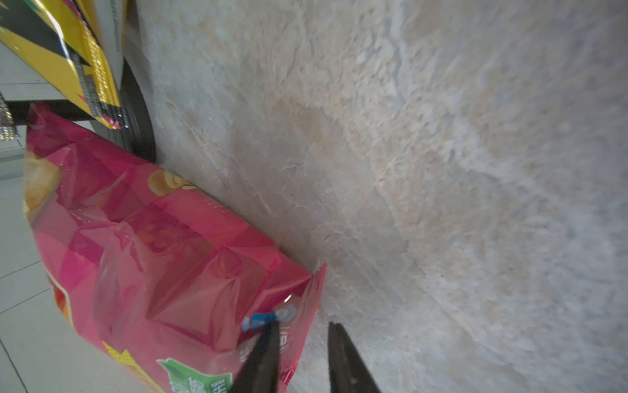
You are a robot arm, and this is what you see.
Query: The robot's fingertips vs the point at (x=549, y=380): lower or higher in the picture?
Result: Higher
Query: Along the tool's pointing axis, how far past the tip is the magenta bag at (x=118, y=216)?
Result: 4.3cm
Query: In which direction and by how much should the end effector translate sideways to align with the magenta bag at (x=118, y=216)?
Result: 10.4cm to the left
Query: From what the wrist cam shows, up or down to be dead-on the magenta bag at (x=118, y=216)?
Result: Up
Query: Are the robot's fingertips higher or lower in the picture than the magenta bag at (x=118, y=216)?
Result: Lower
